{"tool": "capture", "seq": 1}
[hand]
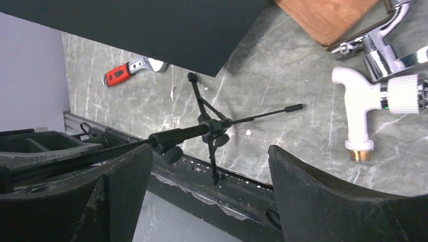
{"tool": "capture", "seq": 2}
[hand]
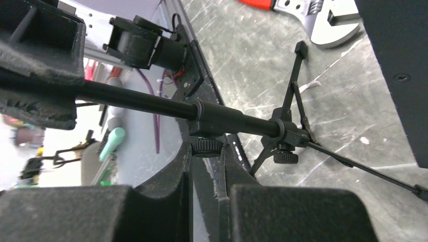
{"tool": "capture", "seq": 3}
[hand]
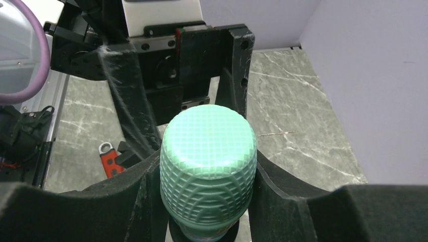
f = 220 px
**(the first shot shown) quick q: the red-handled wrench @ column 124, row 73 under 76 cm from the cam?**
yes

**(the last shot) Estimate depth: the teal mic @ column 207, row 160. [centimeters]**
Roughly 7.3 cm from the viewpoint.

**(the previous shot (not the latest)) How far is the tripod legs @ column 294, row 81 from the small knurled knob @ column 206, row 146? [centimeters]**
~14.4 cm

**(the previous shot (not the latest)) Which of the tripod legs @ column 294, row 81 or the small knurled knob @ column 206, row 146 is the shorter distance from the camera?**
Closer: the small knurled knob

